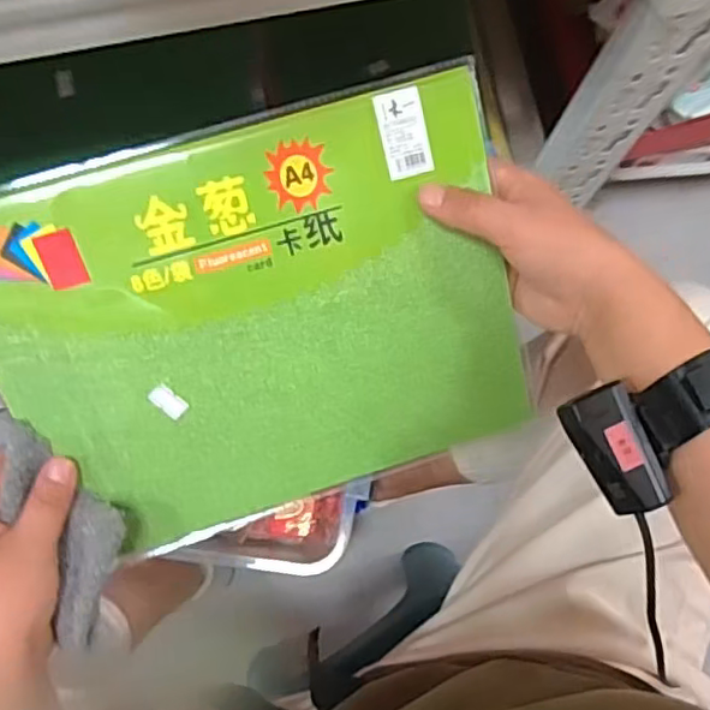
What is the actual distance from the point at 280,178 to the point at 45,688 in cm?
29.9

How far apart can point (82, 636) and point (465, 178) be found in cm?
33.3

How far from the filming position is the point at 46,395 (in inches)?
16.41

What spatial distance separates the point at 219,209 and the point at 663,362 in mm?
248

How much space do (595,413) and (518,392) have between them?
0.106 metres

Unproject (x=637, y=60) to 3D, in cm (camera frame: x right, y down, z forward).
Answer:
(21.6, -21.6, 57.4)

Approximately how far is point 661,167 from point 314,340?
708 millimetres

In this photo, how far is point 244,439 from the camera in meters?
0.443

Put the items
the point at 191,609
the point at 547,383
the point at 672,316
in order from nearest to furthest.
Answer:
the point at 672,316, the point at 547,383, the point at 191,609

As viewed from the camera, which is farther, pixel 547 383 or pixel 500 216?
pixel 547 383

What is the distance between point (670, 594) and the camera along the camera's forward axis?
489 millimetres

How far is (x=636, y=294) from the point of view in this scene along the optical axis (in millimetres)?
379

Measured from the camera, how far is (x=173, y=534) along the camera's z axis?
0.451 meters

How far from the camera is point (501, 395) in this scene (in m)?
0.470

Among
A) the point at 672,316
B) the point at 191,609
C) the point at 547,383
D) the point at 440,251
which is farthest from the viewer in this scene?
the point at 191,609

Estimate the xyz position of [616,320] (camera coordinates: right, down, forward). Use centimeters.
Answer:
(14.0, -1.6, 38.3)

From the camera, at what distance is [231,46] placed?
25.42 inches

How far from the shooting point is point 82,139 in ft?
2.134

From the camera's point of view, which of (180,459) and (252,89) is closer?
(180,459)

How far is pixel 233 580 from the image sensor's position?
2.799ft

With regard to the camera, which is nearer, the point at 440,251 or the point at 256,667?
the point at 440,251

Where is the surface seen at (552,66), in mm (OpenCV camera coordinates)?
(227, -316, 865)

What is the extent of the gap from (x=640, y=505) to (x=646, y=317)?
98 mm
